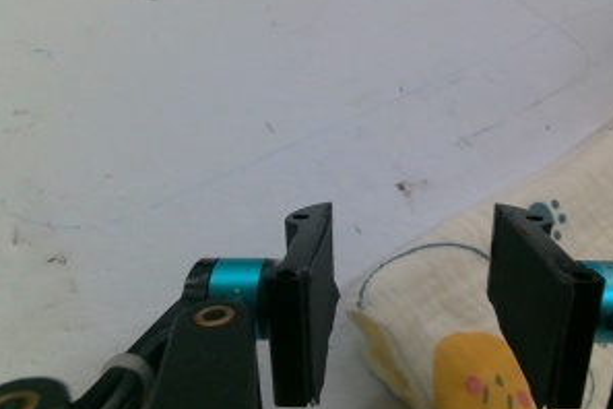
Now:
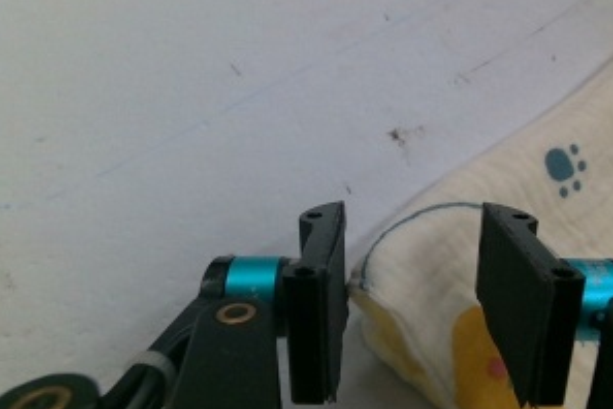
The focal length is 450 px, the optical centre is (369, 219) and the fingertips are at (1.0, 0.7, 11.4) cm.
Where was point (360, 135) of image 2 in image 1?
[371, 185]
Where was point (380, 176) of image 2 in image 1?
[386, 220]
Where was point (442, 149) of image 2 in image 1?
[442, 201]
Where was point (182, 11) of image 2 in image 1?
[230, 79]
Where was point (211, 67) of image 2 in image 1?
[250, 124]
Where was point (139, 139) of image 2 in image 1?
[186, 179]
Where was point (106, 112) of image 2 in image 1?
[162, 156]
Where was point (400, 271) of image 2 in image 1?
[392, 295]
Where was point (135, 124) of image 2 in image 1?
[184, 167]
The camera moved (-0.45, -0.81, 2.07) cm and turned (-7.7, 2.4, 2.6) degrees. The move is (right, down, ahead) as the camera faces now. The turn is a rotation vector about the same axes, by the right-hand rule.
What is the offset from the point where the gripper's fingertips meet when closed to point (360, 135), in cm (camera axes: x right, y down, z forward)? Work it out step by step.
In image 1: (371, 185)
Lens distortion: small, but there's too little parallax to triangulate reliably
Depth by eye ≈ 14.4 cm
Right of the camera = (x − centre x) × depth / focal length = (360 − 369) × 14.4 / 450 = -0.3 cm
Down from the camera = (y − centre y) × depth / focal length = (135 − 219) × 14.4 / 450 = -2.7 cm
Offset = (right, down, depth) − fingertips = (-0.3, -2.7, 14.4) − (1.0, 0.7, 11.4) = (-1.3, -3.4, 3.0) cm
Would the fingertips close on that exact spot? no
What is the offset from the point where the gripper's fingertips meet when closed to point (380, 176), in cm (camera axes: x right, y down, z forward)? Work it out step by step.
In image 1: (386, 220)
Lens distortion: small
Corrected for the turn = (386, 220) rotated by (7.7, -2.4, -2.6) degrees = (366, 159)
Parallax in y = 159 − 176 = -17 px
Pixels from centre = 159 − 219 = -60 px
Depth = (focal length × move down − pixels from centre × move ahead) / parallax = (450 × (-0.81) − (-60) × 2.07) / (-17) = (-364.5 − (-124.2)) / (-17) = -240.3 / (-17) = 14.1 cm
Right of the camera = (x − centre x) × depth / focal length = (380 − 369) × 14.1 / 450 = 0.3 cm
Down from the camera = (y − centre y) × depth / focal length = (176 − 219) × 14.1 / 450 = -1.3 cm
Offset = (right, down, depth) − fingertips = (0.3, -1.3, 14.1) − (1.0, 0.7, 11.4) = (-0.7, -2.0, 2.7) cm
Would the fingertips close on that exact spot? no
